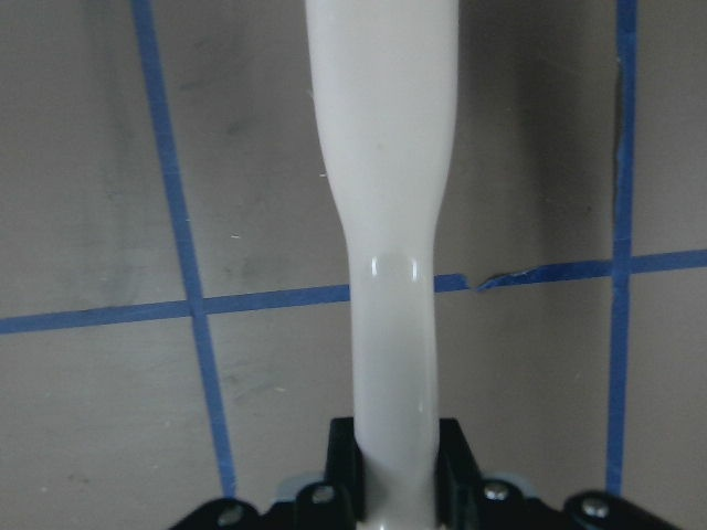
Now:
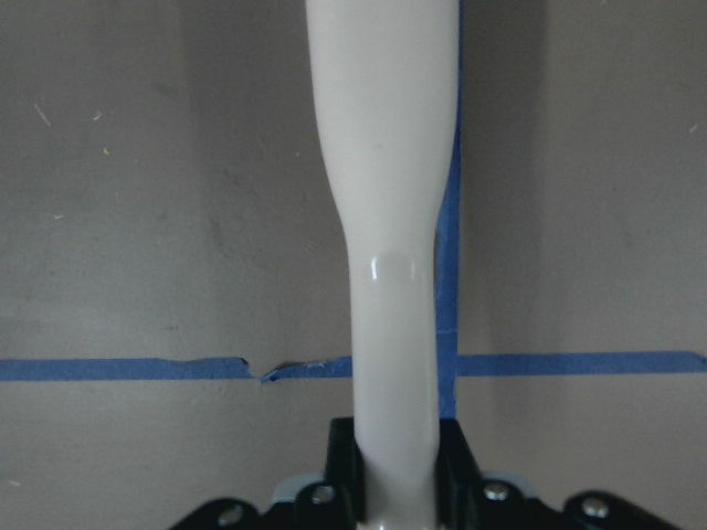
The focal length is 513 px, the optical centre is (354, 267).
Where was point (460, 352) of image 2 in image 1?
[634, 254]
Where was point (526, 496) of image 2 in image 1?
on the gripper
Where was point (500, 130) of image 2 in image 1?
[665, 76]
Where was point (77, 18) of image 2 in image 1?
hidden
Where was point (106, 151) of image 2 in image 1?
hidden
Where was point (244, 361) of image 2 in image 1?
[463, 276]
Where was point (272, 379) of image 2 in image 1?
[486, 288]
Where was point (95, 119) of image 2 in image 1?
hidden
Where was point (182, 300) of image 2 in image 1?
hidden
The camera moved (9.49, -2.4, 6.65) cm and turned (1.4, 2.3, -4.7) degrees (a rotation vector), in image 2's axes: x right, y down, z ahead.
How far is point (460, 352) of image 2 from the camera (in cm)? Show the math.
Match in image 1: (634, 254)
Lens distortion: small
Without the rotation = (634, 254) rotated by (-1.4, -2.3, 4.7) degrees = (608, 288)
Shift in x = 608 - 460 = 148 px
Pixels from centre = 608 - 354 = 254 px
Depth = (focal length * move right - pixels from centre * move ahead) / shift = (513 * 9.49 - 254 * 6.65) / 148 = (4868.37 - 1689.1) / 148 = 3179.27 / 148 = 21.5 cm
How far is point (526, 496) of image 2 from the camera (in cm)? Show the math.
Match in image 1: it moves with the camera, so can't triangulate
Estimated depth: about 11.3 cm
